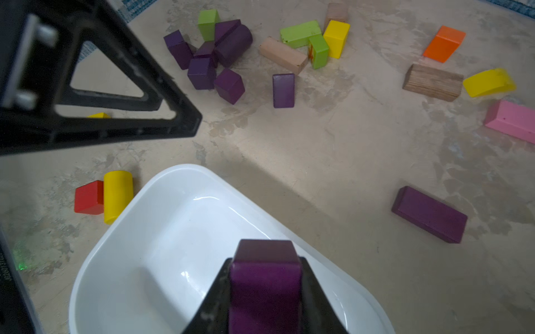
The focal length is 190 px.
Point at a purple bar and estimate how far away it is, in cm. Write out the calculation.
Position in the image: (429, 213)
Endpoints: (422, 229), (438, 200)
Size in pixels = √((438 - 422)² + (229 - 200)²) = 33 px
Actual size ≈ 3.2 cm
Distance = focal length · actual size / size in pixels = 190 · 3.2 / 33 = 18.4 cm
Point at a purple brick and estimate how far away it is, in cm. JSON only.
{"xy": [265, 260], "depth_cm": 7.9}
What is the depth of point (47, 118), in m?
0.067
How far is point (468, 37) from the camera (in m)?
0.271
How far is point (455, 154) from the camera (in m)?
0.222
